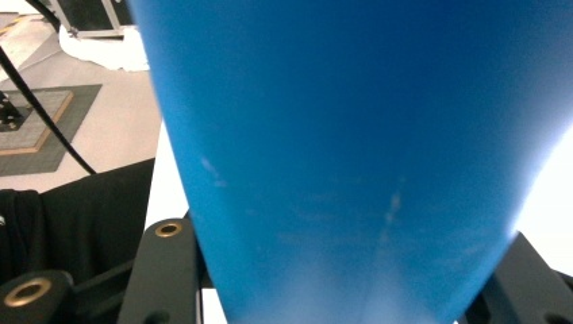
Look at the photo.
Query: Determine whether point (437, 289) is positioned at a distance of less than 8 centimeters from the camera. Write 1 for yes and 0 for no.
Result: 1
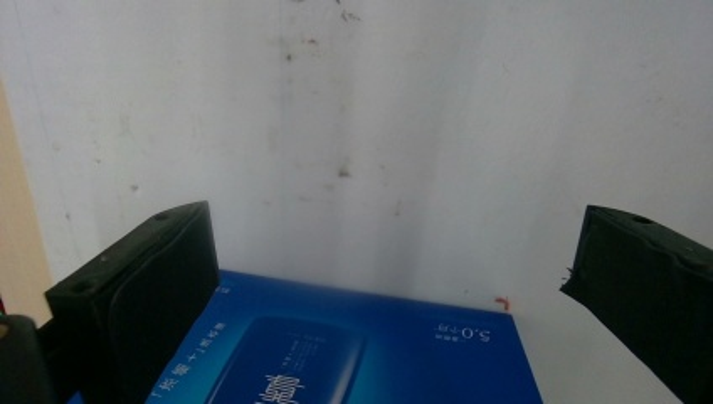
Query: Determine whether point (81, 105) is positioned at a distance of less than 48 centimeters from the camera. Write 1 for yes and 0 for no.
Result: 1
